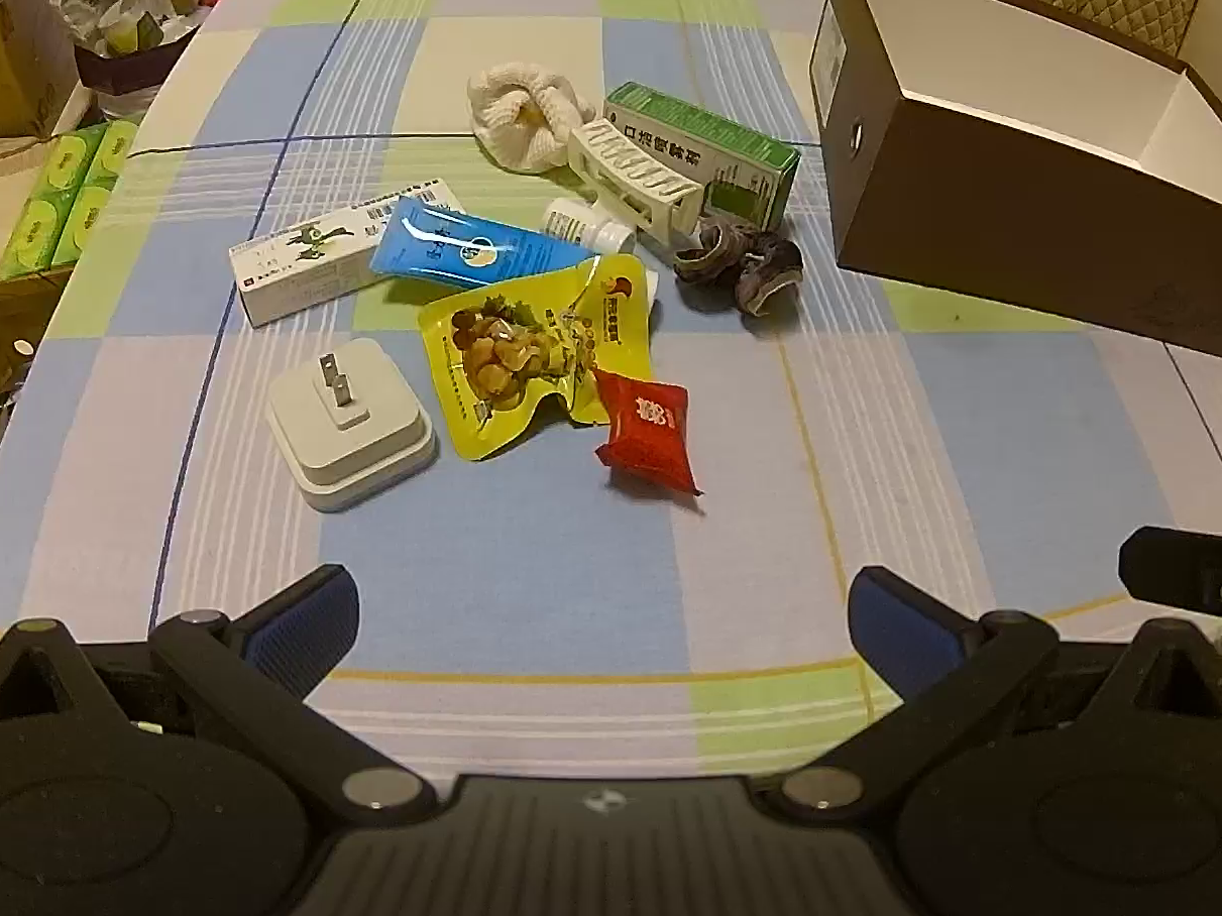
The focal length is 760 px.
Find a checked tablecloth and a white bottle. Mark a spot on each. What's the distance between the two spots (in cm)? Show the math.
Checked tablecloth: at (525, 556), depth ≈ 30.1 cm
White bottle: at (587, 223), depth ≈ 38.6 cm
Difference across the image ≈ 15.6 cm
Depth difference = 38.6 - 30.1 = 8.5 cm
Distance = sqrt(difference across the image^2 + depth difference^2) = sqrt(15.6^2 + 8.5^2) = 17.8 cm
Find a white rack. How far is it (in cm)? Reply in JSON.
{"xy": [641, 180], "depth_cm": 38.7}
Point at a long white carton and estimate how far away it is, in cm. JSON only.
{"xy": [343, 250], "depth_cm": 36.0}
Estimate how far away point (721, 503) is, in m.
0.323
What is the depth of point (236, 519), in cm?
29.6
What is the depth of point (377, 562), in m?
0.293
